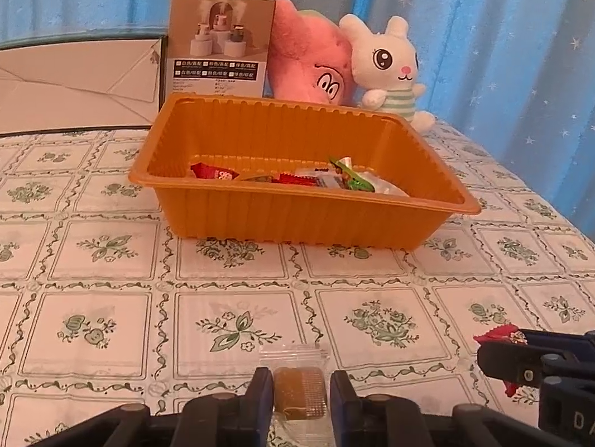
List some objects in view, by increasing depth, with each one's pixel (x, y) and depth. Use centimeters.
- orange plastic basket: [245, 136]; 44.5 cm
- white rabbit plush toy: [385, 65]; 50.9 cm

